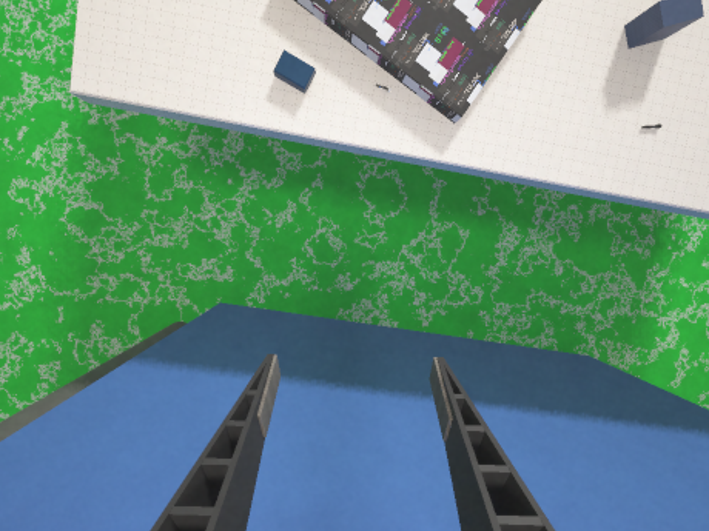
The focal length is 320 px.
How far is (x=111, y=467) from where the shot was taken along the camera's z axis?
0.993ft

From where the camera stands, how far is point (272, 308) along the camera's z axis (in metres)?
0.990

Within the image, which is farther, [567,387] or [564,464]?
[567,387]

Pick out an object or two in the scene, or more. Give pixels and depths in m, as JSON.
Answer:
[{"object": "block", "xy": [295, 71], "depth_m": 0.318}, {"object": "book", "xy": [424, 22], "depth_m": 0.320}]

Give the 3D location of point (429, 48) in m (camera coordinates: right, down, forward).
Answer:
(0.074, -0.214, 0.323)

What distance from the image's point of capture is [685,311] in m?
1.116

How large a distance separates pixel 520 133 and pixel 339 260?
0.689m

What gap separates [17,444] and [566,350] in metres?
1.301

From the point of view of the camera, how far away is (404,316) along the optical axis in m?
1.030

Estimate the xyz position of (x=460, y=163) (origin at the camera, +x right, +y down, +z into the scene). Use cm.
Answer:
(11.5, -11.0, 35.5)

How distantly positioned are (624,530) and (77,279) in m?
1.264

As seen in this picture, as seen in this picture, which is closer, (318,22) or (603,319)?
(318,22)

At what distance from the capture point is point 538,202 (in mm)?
1036

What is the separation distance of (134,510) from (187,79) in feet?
1.299

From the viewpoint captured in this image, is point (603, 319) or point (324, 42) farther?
point (603, 319)

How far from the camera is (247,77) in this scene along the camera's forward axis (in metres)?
0.327

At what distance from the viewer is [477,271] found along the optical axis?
3.406 ft

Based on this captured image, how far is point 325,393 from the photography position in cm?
52.2
